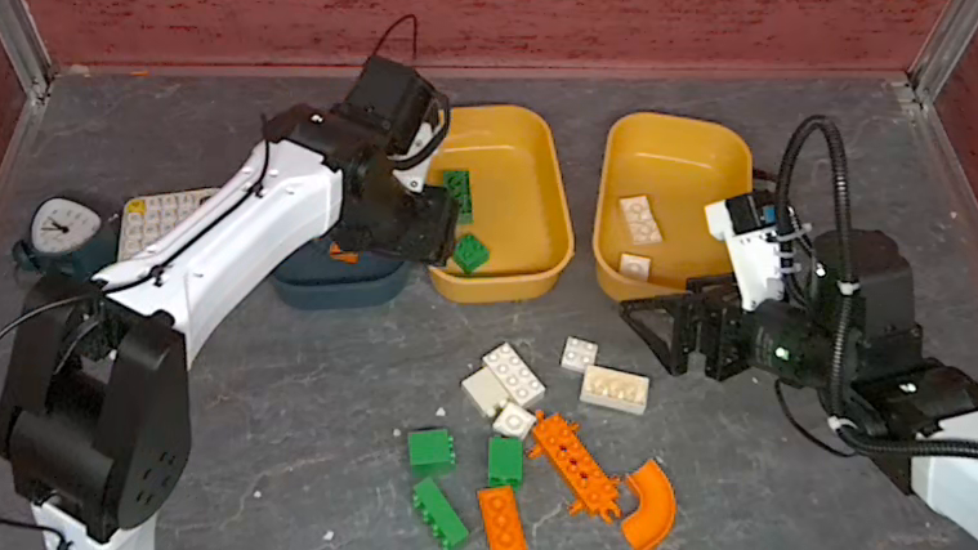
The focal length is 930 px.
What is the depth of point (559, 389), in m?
0.949
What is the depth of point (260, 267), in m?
0.595
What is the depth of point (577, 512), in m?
0.868
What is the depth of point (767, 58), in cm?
127.2
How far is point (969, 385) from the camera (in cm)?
61.8
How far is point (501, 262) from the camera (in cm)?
103.9
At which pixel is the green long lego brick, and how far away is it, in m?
(441, 515), 0.849 m
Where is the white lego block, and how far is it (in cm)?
(489, 394), 94.0 cm
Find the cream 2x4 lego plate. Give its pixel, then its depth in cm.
(625, 392), 94.6 cm
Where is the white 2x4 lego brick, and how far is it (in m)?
(504, 362), 0.959 m
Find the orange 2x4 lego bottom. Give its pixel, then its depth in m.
(503, 530), 0.856 m
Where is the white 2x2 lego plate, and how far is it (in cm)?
(646, 228), 106.8 cm
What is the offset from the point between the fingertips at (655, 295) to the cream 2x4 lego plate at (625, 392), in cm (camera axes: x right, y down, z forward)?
-0.6, 11.3, 10.7
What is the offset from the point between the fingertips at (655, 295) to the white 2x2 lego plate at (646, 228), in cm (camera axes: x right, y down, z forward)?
4.2, -4.4, 23.0
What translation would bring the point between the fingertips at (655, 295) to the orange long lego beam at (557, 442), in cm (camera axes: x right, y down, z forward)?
-8.1, 15.0, 6.1
